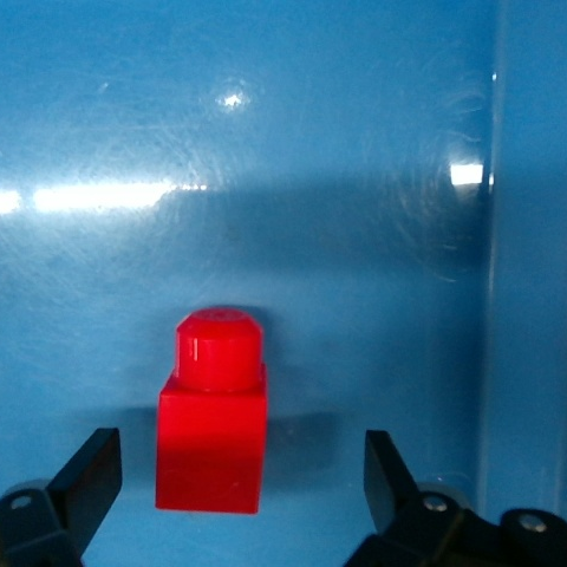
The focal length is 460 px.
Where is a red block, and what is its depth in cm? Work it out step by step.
Position in the image: (213, 398)
Edge pixels: (159, 407), (266, 412)
Span in the image = √((266 - 159)² + (412 - 407)²) = 107 px
Physical span ≈ 2.9 cm
Distance from the camera = focal length · physical span / span in the image = 460 · 2.9 / 107 = 12.5 cm
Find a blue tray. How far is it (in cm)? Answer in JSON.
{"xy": [391, 177], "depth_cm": 15.0}
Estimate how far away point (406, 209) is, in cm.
15.1
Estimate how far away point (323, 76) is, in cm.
14.4
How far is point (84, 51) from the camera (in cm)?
14.2
